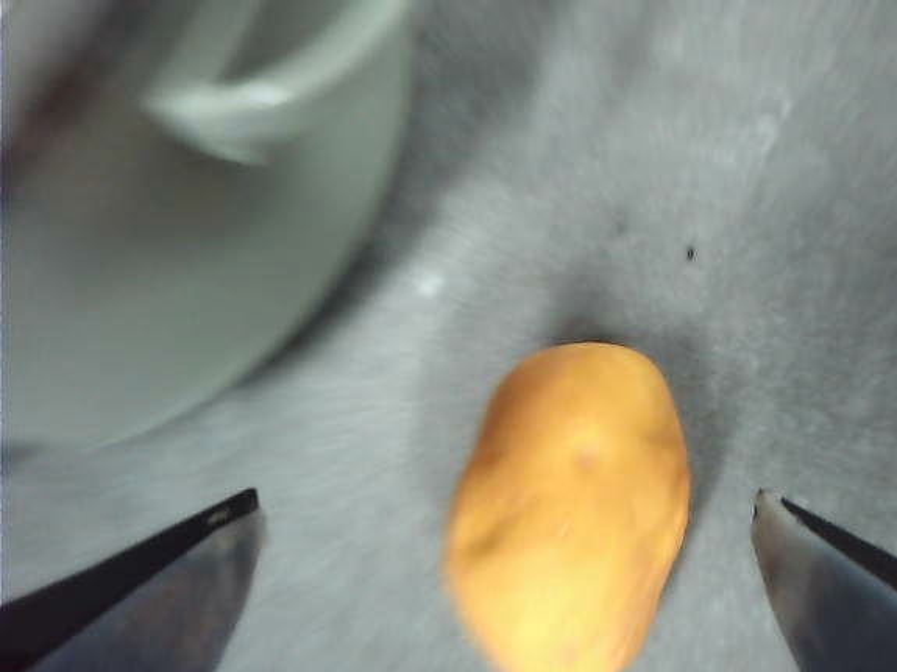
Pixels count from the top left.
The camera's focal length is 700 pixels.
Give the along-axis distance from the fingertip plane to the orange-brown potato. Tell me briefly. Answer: Approx. 31 millimetres.
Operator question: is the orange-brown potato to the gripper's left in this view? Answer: No
